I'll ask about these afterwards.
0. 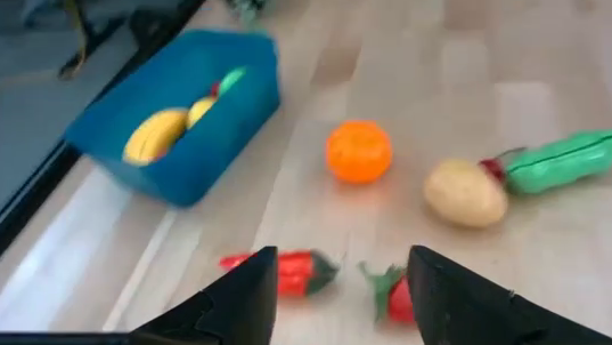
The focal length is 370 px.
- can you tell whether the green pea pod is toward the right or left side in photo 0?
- right
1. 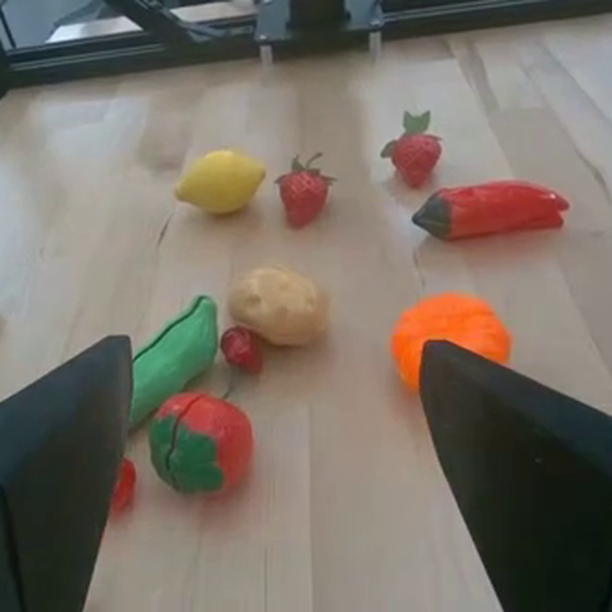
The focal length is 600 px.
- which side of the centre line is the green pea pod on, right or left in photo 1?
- left
